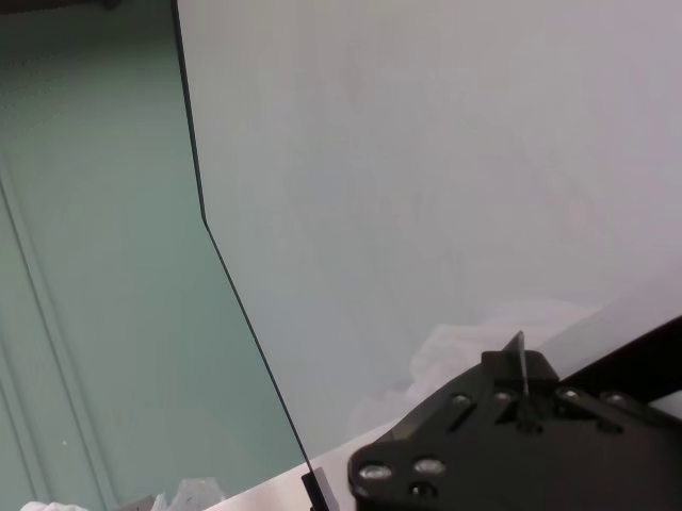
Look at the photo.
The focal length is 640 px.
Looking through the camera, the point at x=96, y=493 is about 4ft away.
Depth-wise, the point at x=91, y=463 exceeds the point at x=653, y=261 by 4ft.
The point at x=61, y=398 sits 5ft from the camera.
